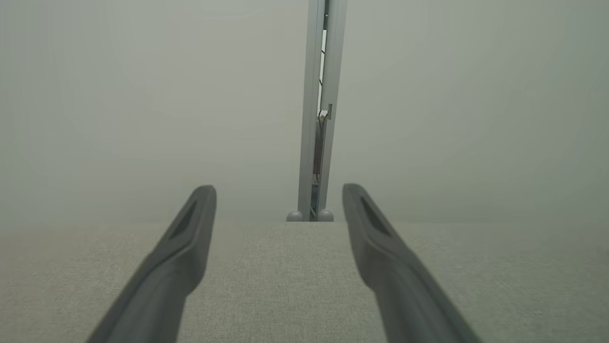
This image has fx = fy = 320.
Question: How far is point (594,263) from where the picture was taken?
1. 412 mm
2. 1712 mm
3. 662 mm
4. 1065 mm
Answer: 1

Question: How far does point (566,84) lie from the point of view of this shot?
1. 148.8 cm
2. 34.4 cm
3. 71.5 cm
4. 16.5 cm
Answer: 3

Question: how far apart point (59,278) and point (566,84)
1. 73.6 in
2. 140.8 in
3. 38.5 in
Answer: 3

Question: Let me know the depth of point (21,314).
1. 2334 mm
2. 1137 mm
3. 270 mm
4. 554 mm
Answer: 3

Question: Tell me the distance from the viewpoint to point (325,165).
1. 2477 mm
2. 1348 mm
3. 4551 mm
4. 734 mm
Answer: 4

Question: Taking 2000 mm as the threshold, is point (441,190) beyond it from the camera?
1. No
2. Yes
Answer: 1

